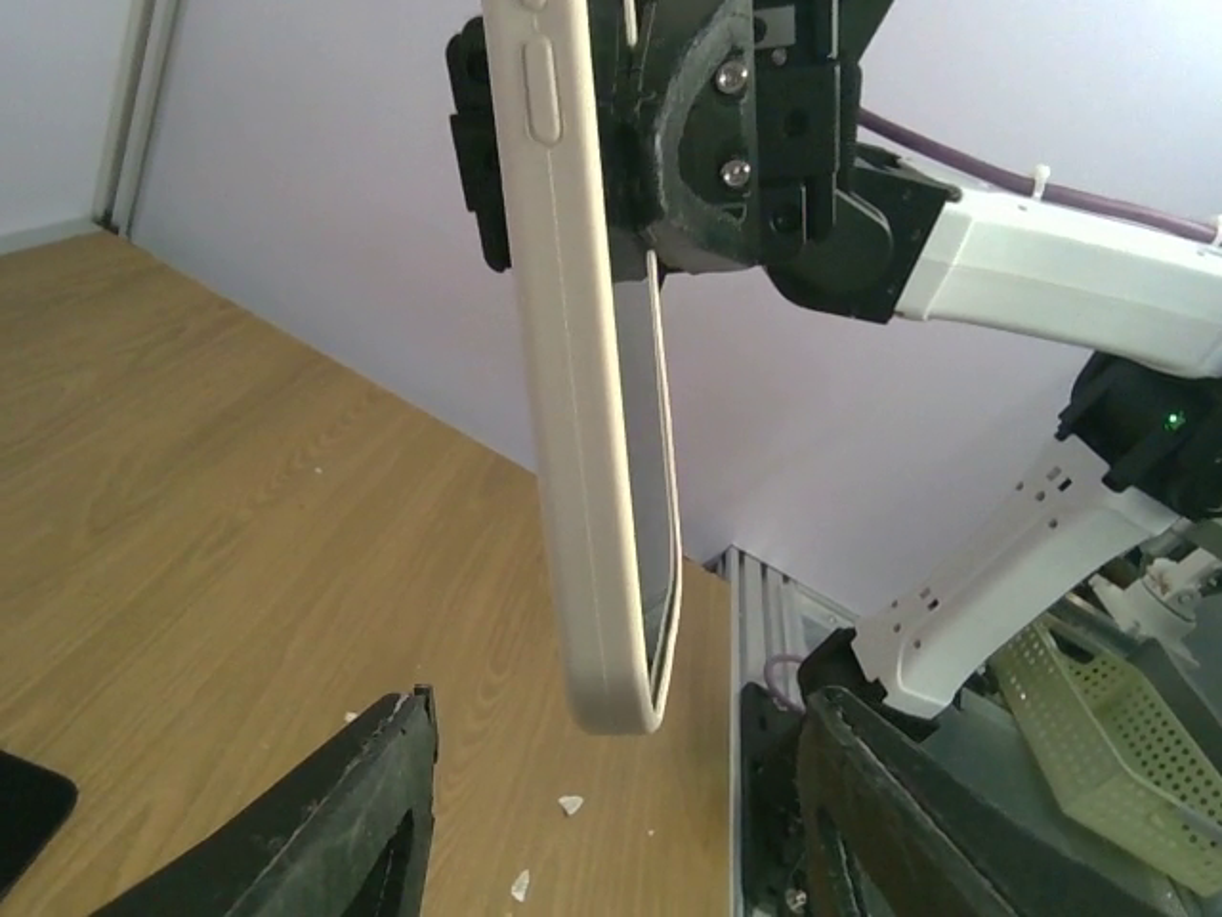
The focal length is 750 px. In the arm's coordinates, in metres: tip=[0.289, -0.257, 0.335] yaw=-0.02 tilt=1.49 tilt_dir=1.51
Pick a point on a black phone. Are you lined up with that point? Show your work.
Black phone: at (35, 797)
Spot straight below the gripper: below the picture
Offset right in the picture: about -0.124 m
Offset up in the picture: about 0.144 m
Picture right, in the arm's axes = (cos(yaw), sin(yaw)) = (cos(-0.02), sin(-0.02)) = (1.000, -0.020)
Picture up, in the arm's axes = (-sin(yaw), cos(yaw)) = (0.020, 1.000)
Move = offset right * picture right + offset up * picture up = -0.124 * (1.000, -0.020) + 0.144 * (0.020, 1.000) = (-0.121, 0.146) m
Target = tip + move = (0.289, -0.257) + (-0.121, 0.146) = (0.168, -0.111) m
Distance to move = sqrt((-0.121)^2 + 0.146^2) = 0.190 m
Lined up (within 0.02 m)? 0.190 >= 0.02, so no
